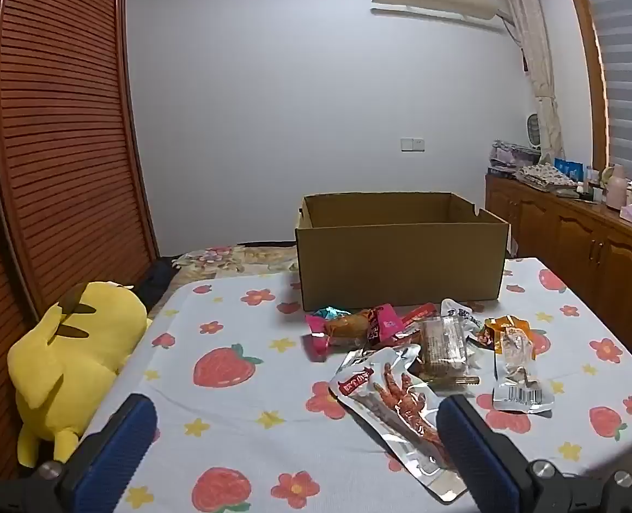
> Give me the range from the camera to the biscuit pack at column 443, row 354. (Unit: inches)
The depth is 12.4 in.
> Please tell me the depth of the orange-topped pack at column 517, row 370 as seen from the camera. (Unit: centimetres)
I'd estimate 29.0 cm.
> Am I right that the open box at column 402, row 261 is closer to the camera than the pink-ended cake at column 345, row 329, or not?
No
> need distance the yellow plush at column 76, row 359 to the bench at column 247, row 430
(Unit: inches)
19.0 in or so.
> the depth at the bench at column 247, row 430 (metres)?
The bench at column 247, row 430 sits about 0.271 m away.
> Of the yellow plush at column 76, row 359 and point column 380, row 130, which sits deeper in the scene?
Point column 380, row 130 lies farther out.
